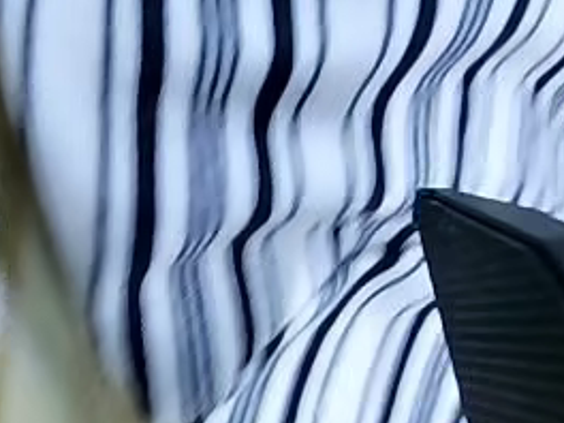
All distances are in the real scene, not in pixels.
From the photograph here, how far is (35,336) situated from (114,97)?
37 mm

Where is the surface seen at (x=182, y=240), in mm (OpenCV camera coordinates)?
(-14, 4, 92)

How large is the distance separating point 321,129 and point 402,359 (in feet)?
0.196

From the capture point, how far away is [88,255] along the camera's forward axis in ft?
0.288

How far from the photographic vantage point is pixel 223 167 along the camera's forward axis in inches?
3.60

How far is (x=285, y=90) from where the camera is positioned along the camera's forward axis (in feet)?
0.306

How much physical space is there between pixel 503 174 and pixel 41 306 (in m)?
0.091

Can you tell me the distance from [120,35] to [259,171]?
1.11 inches

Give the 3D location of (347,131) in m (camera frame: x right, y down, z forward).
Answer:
(0.010, -0.013, 0.103)

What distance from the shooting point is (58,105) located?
0.262 feet

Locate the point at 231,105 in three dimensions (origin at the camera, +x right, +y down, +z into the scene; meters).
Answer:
(-0.007, -0.015, 0.090)

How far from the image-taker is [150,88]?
8.4 centimetres

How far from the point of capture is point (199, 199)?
0.299ft

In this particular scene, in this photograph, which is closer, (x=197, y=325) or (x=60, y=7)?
(x=60, y=7)

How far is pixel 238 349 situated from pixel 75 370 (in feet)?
0.081

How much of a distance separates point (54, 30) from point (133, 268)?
0.112 feet

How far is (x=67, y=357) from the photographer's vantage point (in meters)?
0.096

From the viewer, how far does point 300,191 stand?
100 millimetres

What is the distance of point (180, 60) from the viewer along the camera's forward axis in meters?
0.084
